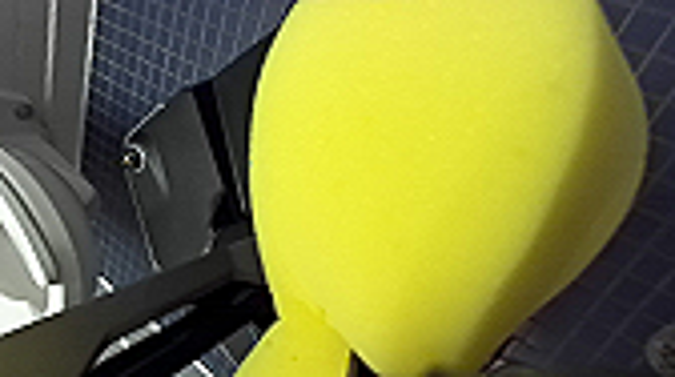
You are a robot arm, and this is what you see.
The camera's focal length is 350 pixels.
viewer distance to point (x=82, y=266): 60 cm.
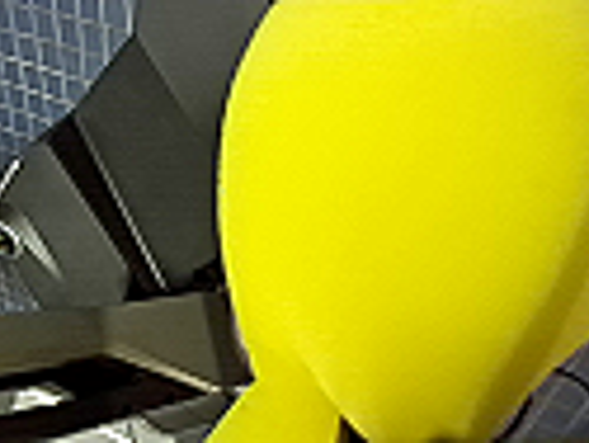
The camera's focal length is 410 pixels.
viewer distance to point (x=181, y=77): 35 cm.
